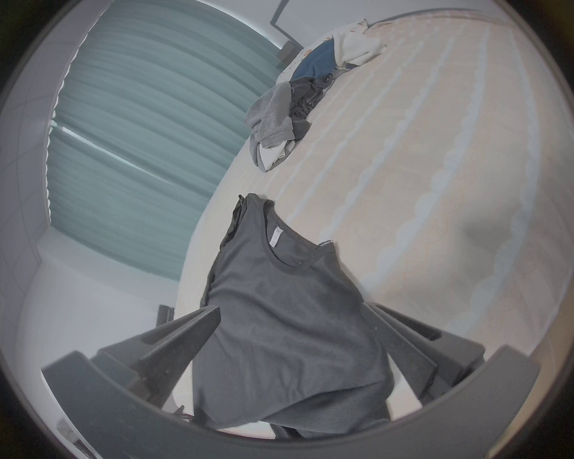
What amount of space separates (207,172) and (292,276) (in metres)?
1.628

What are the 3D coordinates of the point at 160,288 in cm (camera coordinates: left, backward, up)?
(197.2, -192.7, -92.9)

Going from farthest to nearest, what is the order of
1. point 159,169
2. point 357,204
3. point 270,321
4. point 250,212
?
point 159,169
point 250,212
point 270,321
point 357,204

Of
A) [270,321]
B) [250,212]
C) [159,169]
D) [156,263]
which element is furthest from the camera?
[156,263]

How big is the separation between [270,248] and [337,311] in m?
0.151

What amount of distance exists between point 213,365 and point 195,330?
0.326 metres

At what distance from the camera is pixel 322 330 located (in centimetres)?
13.0

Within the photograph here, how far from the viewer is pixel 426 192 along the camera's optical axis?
10.4 cm

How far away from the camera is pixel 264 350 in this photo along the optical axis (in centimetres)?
17.2

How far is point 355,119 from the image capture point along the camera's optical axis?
0.208 m

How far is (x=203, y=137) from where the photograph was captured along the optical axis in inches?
48.05

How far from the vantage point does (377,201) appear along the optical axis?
14.1cm

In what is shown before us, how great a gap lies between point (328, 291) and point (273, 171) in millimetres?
317

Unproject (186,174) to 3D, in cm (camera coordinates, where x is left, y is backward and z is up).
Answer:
(102.7, -137.3, 57.2)

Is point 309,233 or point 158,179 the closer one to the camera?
point 309,233

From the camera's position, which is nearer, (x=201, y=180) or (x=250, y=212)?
(x=250, y=212)

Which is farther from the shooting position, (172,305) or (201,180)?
(172,305)

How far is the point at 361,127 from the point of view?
191 mm

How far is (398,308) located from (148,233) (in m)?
2.382

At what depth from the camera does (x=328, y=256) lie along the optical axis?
15.8cm

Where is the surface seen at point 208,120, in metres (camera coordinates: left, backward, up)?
(0.713, -1.147, 1.001)

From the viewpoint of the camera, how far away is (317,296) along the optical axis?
0.153 m

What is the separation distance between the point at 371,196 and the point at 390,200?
0.073ft
